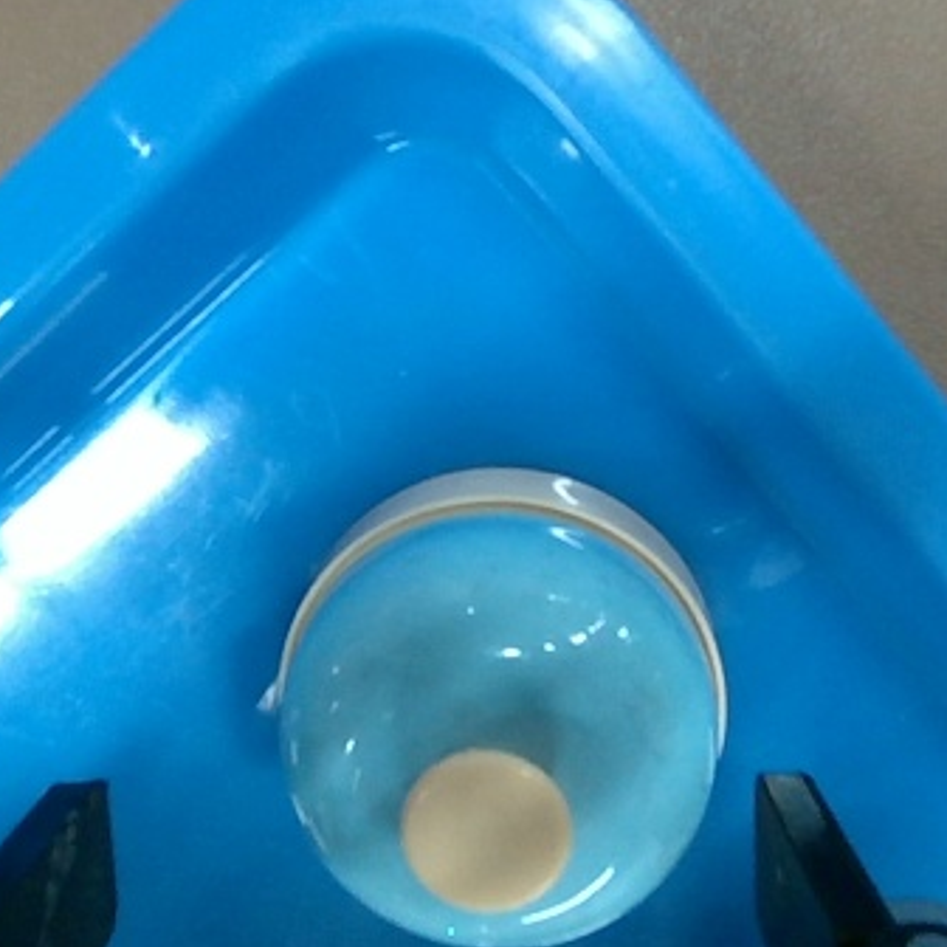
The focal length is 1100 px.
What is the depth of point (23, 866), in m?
0.12
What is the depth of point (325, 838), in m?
0.14
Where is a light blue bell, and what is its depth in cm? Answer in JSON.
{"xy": [500, 739], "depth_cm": 12.9}
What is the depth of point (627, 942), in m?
0.17
